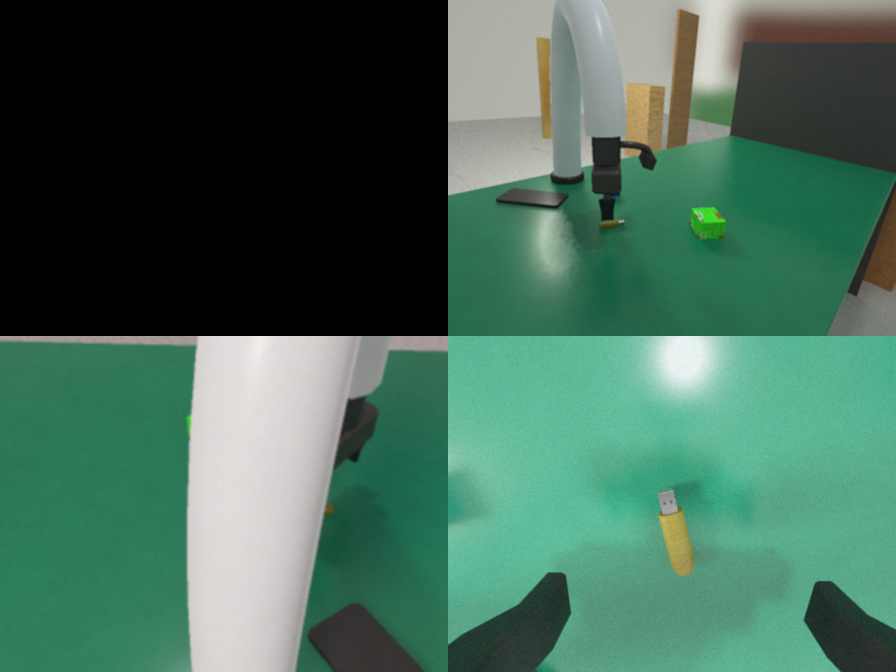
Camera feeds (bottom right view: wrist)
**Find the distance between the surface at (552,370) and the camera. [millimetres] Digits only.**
118

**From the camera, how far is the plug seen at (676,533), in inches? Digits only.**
5.3

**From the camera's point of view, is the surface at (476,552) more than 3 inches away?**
Yes

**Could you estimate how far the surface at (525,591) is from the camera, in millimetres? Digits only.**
160

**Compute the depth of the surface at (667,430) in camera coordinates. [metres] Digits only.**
0.128

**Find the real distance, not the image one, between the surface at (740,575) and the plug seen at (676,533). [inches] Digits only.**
2.2

